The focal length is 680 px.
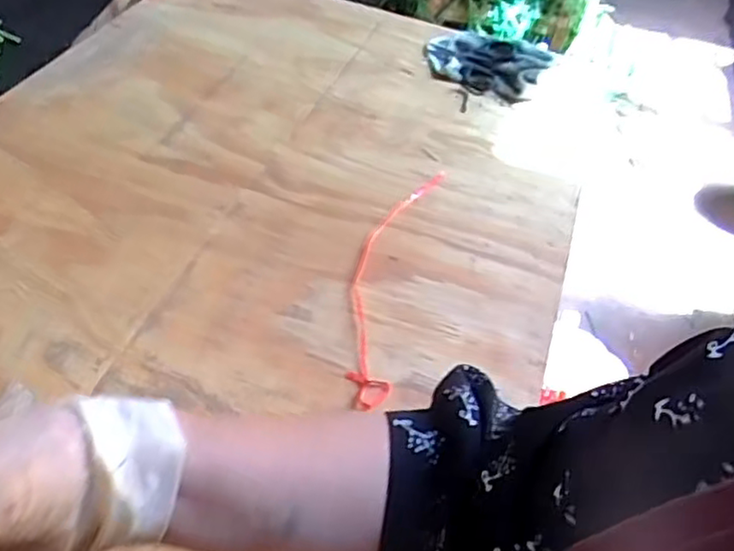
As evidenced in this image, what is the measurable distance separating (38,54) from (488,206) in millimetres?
598

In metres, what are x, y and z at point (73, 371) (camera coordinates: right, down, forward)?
(-0.213, 0.070, 0.496)

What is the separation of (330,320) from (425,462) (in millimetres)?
251

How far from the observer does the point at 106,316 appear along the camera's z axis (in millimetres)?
544

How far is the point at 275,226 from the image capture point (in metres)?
0.64

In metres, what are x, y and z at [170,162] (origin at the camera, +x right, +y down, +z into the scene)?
(-0.198, -0.114, 0.688)

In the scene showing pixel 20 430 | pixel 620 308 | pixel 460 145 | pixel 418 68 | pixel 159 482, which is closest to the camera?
pixel 20 430

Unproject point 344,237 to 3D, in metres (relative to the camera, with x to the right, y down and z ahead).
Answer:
(-0.021, -0.036, 0.646)

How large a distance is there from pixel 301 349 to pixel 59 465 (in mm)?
314

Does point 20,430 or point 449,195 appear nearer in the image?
point 20,430

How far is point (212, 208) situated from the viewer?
0.64m

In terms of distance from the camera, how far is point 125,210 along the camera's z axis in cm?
63.3

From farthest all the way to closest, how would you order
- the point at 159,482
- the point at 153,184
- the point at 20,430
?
the point at 153,184
the point at 159,482
the point at 20,430

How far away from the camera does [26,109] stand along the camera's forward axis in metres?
0.72

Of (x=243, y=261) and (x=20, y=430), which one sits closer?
(x=20, y=430)

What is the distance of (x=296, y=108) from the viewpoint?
79.5 centimetres

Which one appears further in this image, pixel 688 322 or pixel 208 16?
pixel 688 322

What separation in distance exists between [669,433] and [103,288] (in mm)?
465

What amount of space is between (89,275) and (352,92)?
40.3 cm

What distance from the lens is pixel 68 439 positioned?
24.0 centimetres

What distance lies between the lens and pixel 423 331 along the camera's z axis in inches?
22.53

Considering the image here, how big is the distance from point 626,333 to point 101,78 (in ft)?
3.59

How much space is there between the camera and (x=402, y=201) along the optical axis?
0.69 m
